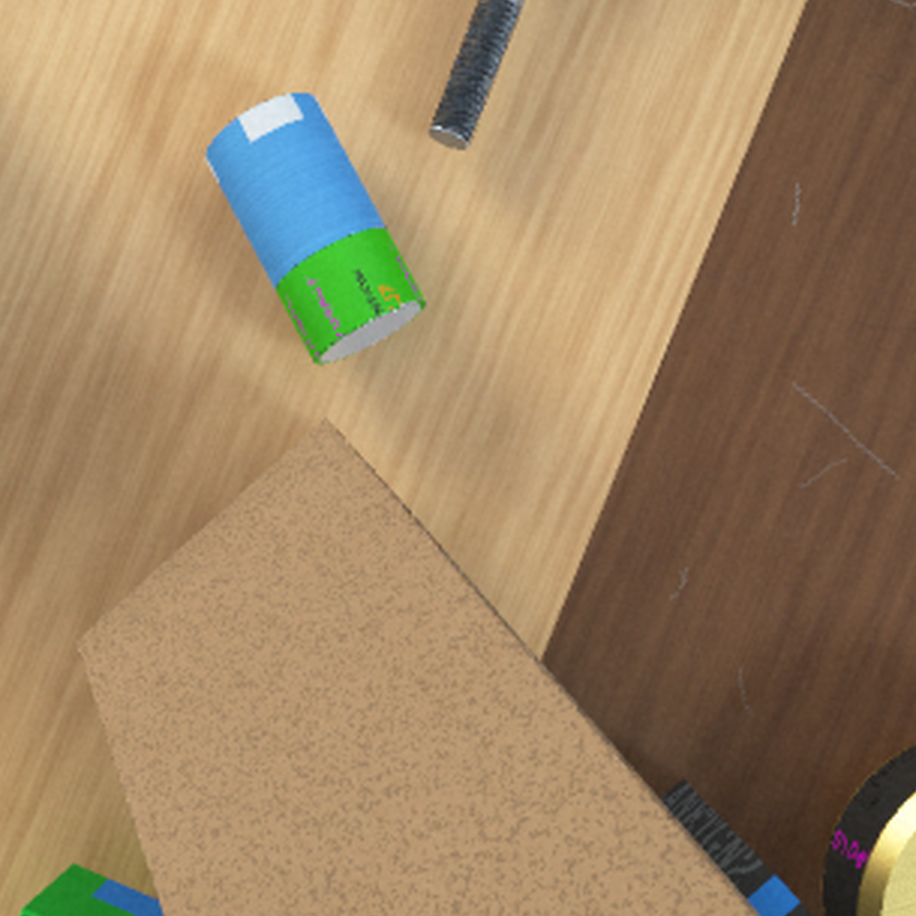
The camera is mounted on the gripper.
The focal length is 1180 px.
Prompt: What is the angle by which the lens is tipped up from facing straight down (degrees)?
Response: 4

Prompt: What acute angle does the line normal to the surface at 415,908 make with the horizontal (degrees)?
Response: 40

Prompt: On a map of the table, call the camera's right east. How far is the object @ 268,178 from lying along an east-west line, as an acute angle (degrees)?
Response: 62

